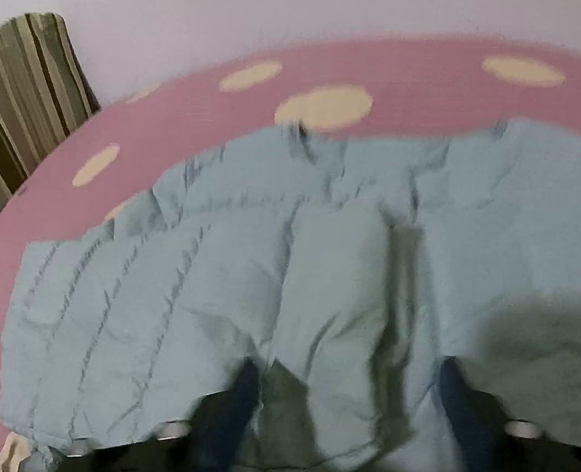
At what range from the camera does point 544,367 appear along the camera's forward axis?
0.114m

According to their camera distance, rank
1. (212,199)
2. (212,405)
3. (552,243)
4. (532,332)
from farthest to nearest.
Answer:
(212,199) > (552,243) > (532,332) > (212,405)

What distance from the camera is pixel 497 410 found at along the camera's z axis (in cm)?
6.9

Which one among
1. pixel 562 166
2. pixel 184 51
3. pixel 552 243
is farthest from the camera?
pixel 184 51

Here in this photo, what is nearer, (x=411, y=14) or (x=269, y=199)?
(x=269, y=199)

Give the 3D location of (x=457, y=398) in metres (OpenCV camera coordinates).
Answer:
(0.046, 0.045, 0.080)

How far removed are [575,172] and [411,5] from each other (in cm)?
46.4

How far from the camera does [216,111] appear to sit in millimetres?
466

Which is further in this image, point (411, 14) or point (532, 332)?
point (411, 14)

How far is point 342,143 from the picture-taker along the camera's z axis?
0.278 metres

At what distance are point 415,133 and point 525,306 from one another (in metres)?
0.199

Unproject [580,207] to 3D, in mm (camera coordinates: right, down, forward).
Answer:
(184, -27, 167)

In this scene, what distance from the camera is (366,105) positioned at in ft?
1.149

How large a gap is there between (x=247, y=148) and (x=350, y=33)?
1.395 feet

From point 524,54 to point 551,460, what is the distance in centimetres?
56.5

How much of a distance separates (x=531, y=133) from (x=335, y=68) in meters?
0.311

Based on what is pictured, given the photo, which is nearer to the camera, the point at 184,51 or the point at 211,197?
the point at 211,197

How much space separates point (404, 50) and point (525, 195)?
377 mm

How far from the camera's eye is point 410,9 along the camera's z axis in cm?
48.6

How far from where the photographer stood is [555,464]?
4.6 cm

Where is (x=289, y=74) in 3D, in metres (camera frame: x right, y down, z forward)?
(-0.010, -0.247, 0.490)

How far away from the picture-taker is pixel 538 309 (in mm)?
134

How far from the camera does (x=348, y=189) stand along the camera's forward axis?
235 millimetres
